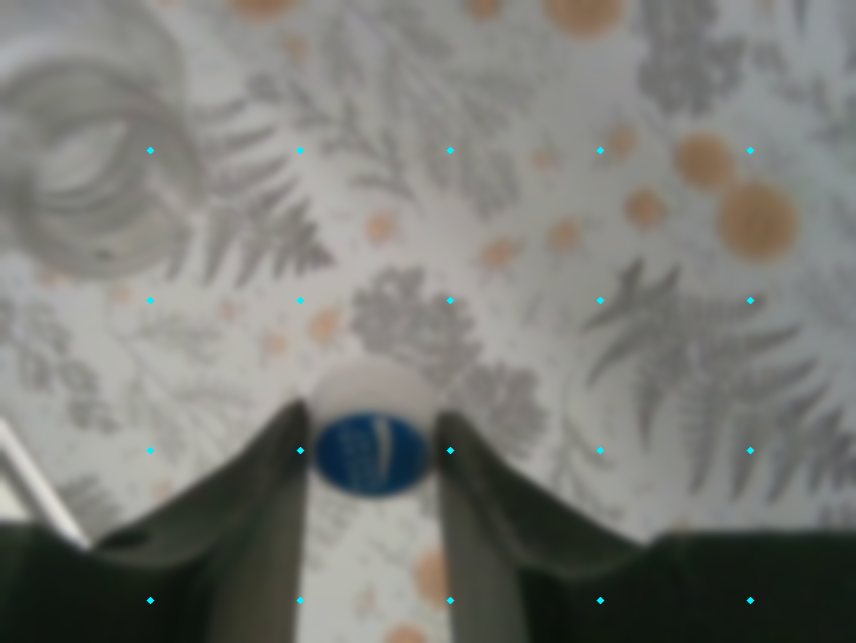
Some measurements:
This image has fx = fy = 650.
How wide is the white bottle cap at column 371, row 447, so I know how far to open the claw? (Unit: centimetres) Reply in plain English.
It's about 2.7 cm across.

